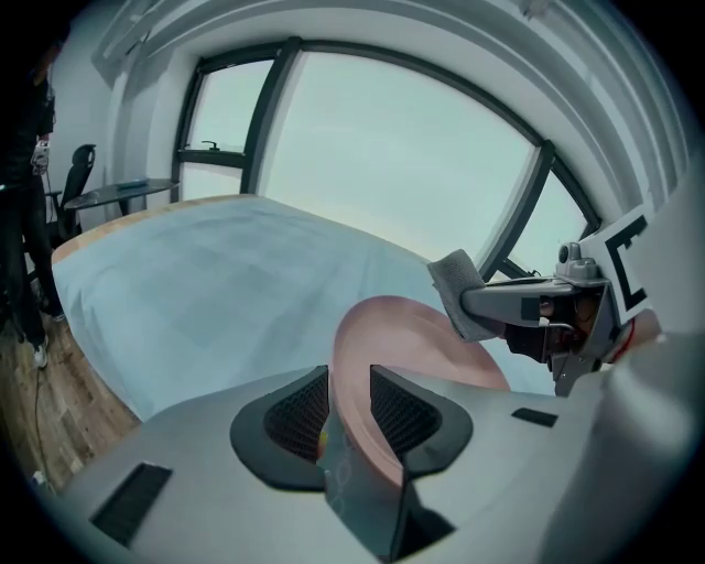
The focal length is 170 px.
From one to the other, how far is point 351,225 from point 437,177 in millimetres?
576

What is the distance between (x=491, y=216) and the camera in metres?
0.824

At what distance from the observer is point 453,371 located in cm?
20.4

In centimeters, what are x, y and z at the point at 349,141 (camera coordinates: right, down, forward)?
(-2.1, -79.8, 76.9)

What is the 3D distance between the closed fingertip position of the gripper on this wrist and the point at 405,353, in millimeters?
123

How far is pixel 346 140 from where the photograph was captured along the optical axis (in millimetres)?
769

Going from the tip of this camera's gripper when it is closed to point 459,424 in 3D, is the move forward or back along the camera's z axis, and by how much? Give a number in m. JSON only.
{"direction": "back", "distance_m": 0.069}

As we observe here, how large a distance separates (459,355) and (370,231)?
0.892 meters

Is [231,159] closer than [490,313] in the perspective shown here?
No

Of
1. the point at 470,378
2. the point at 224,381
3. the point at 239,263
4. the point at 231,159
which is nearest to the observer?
the point at 224,381

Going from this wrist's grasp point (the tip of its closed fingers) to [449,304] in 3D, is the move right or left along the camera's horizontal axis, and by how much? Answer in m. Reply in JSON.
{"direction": "right", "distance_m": 0.095}

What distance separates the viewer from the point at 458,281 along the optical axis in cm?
15.9

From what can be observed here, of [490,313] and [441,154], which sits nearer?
[490,313]

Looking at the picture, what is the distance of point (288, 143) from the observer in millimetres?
811

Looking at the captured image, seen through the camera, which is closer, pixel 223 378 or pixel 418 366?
pixel 223 378

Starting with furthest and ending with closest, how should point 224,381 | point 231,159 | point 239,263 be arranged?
point 231,159 → point 239,263 → point 224,381

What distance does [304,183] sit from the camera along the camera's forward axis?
0.919 metres

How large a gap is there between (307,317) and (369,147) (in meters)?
0.991

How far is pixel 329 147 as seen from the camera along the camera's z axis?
79.8cm

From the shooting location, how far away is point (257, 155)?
2.651 feet

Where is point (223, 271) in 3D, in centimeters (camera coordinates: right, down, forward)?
(-18.8, -1.7, 20.4)

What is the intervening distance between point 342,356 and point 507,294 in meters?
0.162

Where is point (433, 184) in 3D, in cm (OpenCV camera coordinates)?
(45.0, -55.8, 80.6)

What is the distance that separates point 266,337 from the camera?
15.4 cm

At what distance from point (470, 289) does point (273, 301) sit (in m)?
0.228

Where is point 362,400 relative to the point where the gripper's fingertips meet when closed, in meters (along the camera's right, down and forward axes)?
(0.000, 0.051, 0.021)

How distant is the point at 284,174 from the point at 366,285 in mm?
1024
